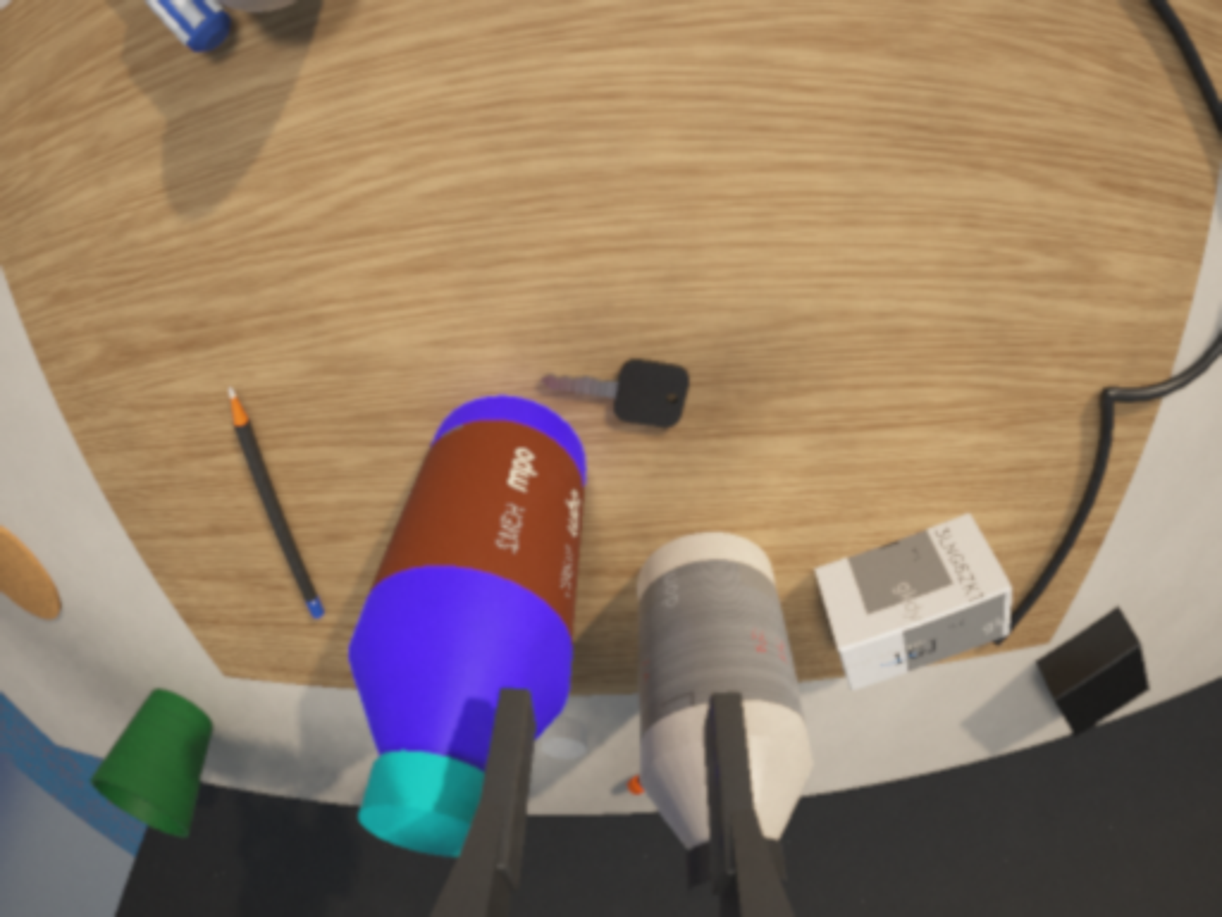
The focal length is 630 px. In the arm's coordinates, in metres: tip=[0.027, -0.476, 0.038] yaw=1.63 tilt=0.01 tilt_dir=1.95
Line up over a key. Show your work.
Key: pixel (636, 390)
Where the gripper would land: (623, 403)
Gap right in the image: about 0.004 m
Gap up in the image: about 0.006 m
Image right, in the arm's axes = (cos(yaw), sin(yaw)) = (cos(1.63), sin(1.63)) = (-0.059, 0.998)
Image up, in the arm's axes = (-sin(yaw), cos(yaw)) = (-0.998, -0.059)
Move = gap right * image right + gap up * image up = 0.004 * (-0.059, 0.998) + 0.006 * (-0.998, -0.059) = (-0.006, 0.004) m
Goal = tip + move = (0.027, -0.476) + (-0.006, 0.004) = (0.021, -0.472) m
Distance to move = sqrt((-0.006)^2 + 0.004^2) = 0.007 m
Lined up to begin with (within 0.02 m)? 0.007 < 0.02, so yes
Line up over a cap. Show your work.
Cap: pixel (564, 739)
Where the gripper would land: (623, 403)
Gap right in the image: about -0.028 m
Gap up in the image: about -0.201 m
Image right, in the arm's axes = (cos(yaw), sin(yaw)) = (cos(1.63), sin(1.63)) = (-0.059, 0.998)
Image up, in the arm's axes = (-sin(yaw), cos(yaw)) = (-0.998, -0.059)
Move = gap right * image right + gap up * image up = -0.028 * (-0.059, 0.998) + (-0.201) * (-0.998, -0.059) = (0.202, -0.016) m
Goal = tip + move = (0.027, -0.476) + (0.202, -0.016) = (0.229, -0.492) m
Distance to move = sqrt(0.202^2 + (-0.016)^2) = 0.203 m
Lined up to begin with (within 0.02 m)? 0.203 >= 0.02, so no
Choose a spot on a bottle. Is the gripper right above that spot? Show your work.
Bottle: pixel (468, 612)
Where the gripper would land: (623, 403)
Gap right in the image: about -0.034 m
Gap up in the image: about 0.000 m
Image right, in the arm's axes = (cos(yaw), sin(yaw)) = (cos(1.63), sin(1.63)) = (-0.059, 0.998)
Image up, in the arm's axes = (-sin(yaw), cos(yaw)) = (-0.998, -0.059)
Move = gap right * image right + gap up * image up = -0.034 * (-0.059, 0.998) + 0.000 * (-0.998, -0.059) = (0.002, -0.034) m
Goal = tip + move = (0.027, -0.476) + (0.002, -0.034) = (0.029, -0.510) m
Distance to move = sqrt(0.002^2 + (-0.034)^2) = 0.034 m
Lined up (within 0.02 m)? 0.034 >= 0.02, so no
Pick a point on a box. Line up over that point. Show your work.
Box: pixel (915, 600)
Where the gripper would land: (623, 403)
Gap right in the image: about 0.114 m
Gap up in the image: about -0.065 m
Image right, in the arm's axes = (cos(yaw), sin(yaw)) = (cos(1.63), sin(1.63)) = (-0.059, 0.998)
Image up, in the arm's axes = (-sin(yaw), cos(yaw)) = (-0.998, -0.059)
Move = gap right * image right + gap up * image up = 0.114 * (-0.059, 0.998) + (-0.065) * (-0.998, -0.059) = (0.058, 0.118) m
Goal = tip + move = (0.027, -0.476) + (0.058, 0.118) = (0.085, -0.358) m
Distance to move = sqrt(0.058^2 + 0.118^2) = 0.131 m
Lined up to begin with (within 0.02 m)? 0.131 >= 0.02, so no
